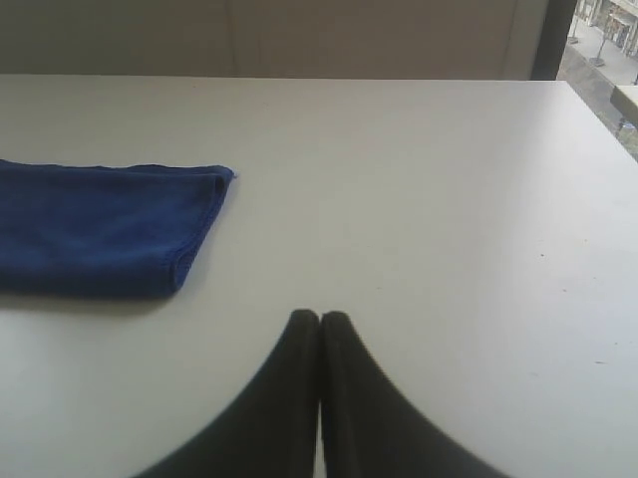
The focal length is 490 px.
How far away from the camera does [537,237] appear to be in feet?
1.334

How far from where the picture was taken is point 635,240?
0.401m

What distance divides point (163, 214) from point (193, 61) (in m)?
0.526

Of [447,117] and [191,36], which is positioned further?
[191,36]

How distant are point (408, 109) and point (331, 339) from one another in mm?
564

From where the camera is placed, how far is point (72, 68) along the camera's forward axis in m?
0.854

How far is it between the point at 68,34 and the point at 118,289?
0.652m

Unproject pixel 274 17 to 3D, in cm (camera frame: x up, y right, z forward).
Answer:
(33.1, -7.2, 81.7)

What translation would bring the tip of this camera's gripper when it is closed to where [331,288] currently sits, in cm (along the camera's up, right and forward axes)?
(-2.0, 1.0, 23.7)

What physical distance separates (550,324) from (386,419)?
29.5 cm

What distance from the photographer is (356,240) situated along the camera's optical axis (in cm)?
40.4

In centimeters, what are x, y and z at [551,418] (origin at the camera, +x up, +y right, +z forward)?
(-11.0, 12.7, 27.0)

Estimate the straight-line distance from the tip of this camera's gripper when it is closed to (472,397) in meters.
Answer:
0.197

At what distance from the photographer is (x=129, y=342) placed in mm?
320

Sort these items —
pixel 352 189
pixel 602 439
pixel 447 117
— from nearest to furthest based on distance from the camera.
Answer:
pixel 602 439 → pixel 352 189 → pixel 447 117

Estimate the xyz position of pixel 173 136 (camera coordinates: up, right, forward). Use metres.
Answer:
(0.093, -0.166, 0.570)

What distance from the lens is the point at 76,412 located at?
0.278m

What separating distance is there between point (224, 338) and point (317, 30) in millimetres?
654

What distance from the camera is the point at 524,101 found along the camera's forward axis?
64.4 centimetres

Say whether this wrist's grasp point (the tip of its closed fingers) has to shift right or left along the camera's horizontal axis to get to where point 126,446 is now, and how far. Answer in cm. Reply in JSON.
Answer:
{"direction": "left", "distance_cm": 10.1}

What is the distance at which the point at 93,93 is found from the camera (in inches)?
27.12

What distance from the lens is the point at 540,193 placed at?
0.463m

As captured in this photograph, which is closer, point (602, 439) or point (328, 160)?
point (602, 439)

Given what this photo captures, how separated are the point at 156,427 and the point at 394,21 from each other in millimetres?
762

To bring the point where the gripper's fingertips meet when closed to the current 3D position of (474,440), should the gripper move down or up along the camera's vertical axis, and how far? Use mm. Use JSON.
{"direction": "down", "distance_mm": 85}

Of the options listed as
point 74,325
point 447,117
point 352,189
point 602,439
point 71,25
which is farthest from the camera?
point 71,25

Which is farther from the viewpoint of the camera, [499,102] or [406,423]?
[499,102]
